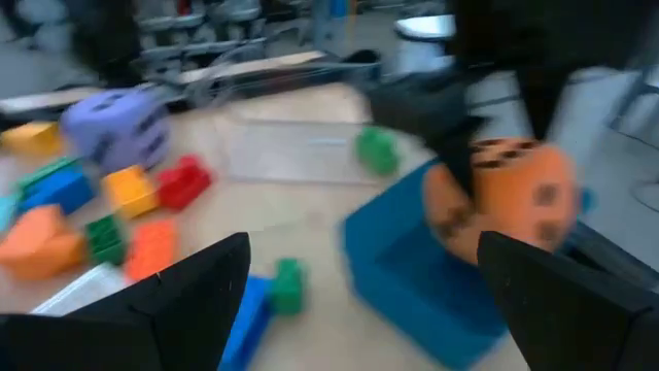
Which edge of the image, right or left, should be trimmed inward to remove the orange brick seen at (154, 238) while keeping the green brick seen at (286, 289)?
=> left
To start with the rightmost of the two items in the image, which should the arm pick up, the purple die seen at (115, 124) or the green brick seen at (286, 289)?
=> the green brick
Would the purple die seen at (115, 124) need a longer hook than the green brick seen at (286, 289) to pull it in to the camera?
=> yes
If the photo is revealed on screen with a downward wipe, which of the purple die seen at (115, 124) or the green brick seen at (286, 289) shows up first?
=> the purple die
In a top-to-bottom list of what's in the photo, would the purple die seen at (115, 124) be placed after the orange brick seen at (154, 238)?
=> no
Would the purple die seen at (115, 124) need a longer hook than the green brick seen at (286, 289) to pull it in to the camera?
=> yes
